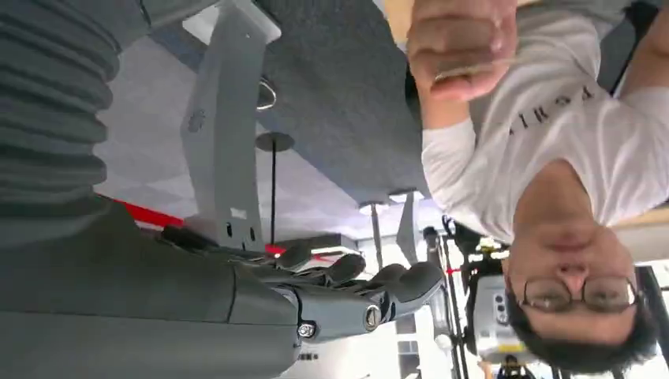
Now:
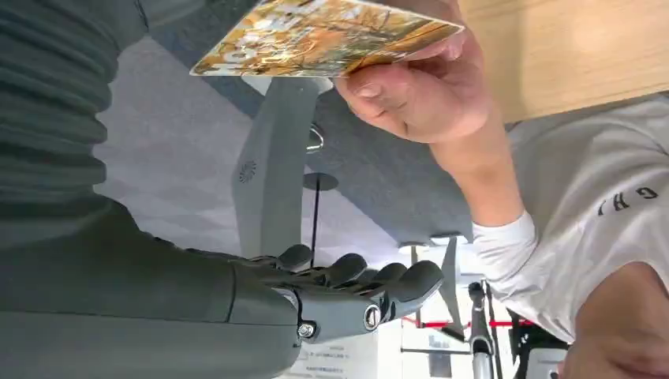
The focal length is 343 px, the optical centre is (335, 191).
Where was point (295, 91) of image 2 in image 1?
[241, 38]
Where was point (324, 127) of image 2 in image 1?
[275, 81]
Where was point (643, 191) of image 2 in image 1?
[558, 99]
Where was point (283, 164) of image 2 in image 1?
[233, 112]
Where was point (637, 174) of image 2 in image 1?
[552, 84]
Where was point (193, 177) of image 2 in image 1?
[141, 143]
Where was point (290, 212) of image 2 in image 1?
[244, 159]
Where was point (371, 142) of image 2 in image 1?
[324, 96]
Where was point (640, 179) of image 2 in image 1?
[555, 89]
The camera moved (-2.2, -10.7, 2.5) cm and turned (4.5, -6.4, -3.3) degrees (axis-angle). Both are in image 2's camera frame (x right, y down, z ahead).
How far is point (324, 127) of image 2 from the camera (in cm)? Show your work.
Same point in image 1: (275, 81)
Lens distortion: small
Without the rotation = (275, 81) rotated by (-4.5, 6.4, 3.3) degrees = (320, 109)
Shift in y = 109 − 127 = -18 px
Pixels from centre = 109 − 191 = -82 px
Depth = (focal length × move down − pixels from centre × move ahead) / shift = (343 × (-10.7) − (-82) × 2.5) / (-18) = (-3670.1 − (-205)) / (-18) = -3465.1 / (-18) = 192.5 cm
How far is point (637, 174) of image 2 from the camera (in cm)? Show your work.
Same point in image 1: (552, 84)
Lens distortion: small
Without the rotation = (552, 84) rotated by (-4.5, 6.4, 3.3) degrees = (610, 120)
Shift in y = 120 − 174 = -54 px
Pixels from centre = 120 − 191 = -71 px
Depth = (focal length × move down − pixels from centre × move ahead) / shift = (343 × (-10.7) − (-71) × 2.5) / (-54) = (-3670.1 − (-177.5)) / (-54) = -3492.6 / (-54) = 64.7 cm
